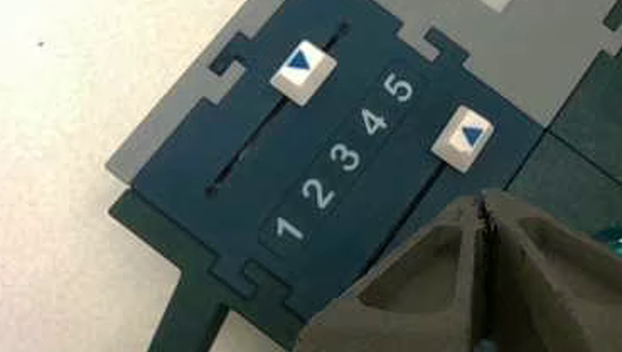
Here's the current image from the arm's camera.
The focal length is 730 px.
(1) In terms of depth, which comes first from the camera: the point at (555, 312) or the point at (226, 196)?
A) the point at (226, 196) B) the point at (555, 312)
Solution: B
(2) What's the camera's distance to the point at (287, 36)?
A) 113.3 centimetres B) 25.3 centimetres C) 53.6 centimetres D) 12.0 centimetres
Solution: B
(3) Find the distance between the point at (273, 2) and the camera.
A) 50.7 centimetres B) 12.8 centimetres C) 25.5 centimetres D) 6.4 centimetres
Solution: C
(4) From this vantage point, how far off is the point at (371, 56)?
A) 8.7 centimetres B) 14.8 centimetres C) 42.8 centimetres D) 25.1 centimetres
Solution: D
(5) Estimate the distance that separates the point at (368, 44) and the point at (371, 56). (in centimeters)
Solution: 0.4 centimetres
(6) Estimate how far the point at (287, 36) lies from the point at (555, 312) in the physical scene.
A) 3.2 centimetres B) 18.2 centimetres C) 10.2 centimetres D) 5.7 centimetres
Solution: B
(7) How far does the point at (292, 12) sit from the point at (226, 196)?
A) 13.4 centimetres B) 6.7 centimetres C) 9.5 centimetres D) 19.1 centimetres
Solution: B
